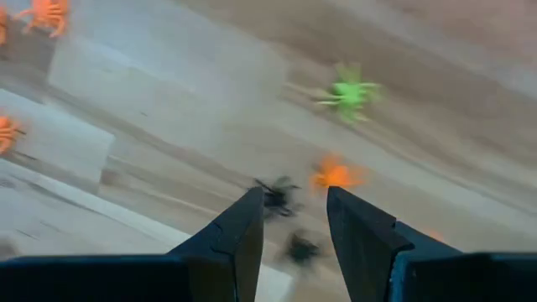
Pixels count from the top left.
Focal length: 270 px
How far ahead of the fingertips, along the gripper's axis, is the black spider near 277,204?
5.8 centimetres

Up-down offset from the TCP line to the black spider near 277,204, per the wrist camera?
3.8 centimetres down

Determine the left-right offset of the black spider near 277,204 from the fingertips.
0.9 centimetres left

